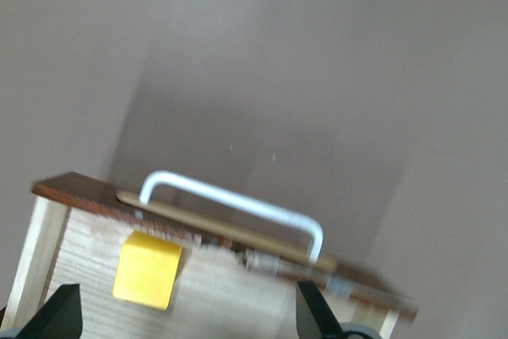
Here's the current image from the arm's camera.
If someone behind the camera can't find the handle, should I say check to the right or left of the yellow block at <146, 272>?
right
If you rotated this photo by 180 degrees, would the handle be the lower of the two, compared with the yellow block at <146, 272>?
yes
Which has fewer pixel columns between it and the image's right edge: the yellow block at <146, 272> or the handle?
the handle
If the picture were flipped upside down, would the yellow block at <146, 272> be above the handle?
yes
